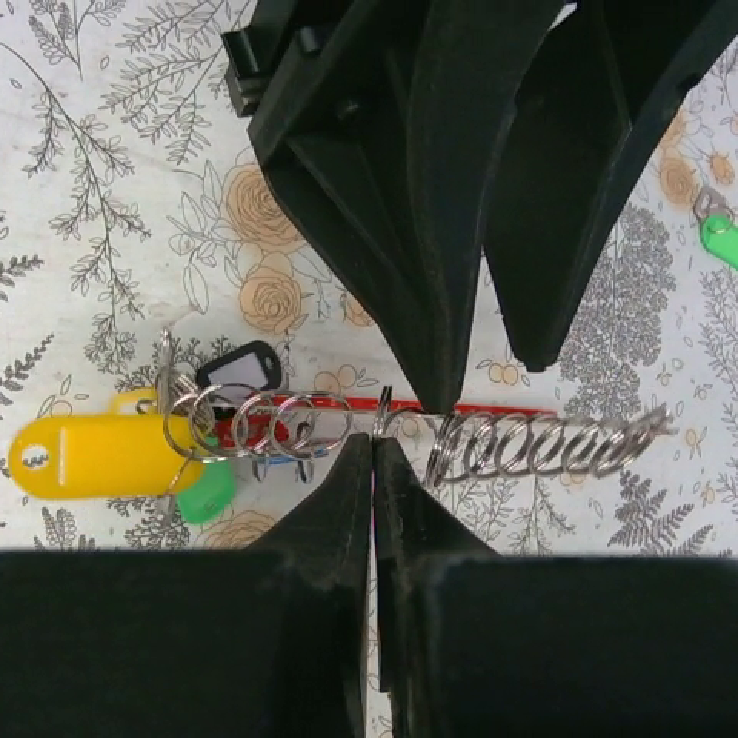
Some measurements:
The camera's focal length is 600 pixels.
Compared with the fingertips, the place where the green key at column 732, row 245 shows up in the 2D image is higher.
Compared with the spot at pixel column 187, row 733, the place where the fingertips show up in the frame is higher.
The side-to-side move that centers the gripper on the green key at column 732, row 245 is 20.6 cm to the right.
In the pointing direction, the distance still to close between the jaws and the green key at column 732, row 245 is 20.0 cm.
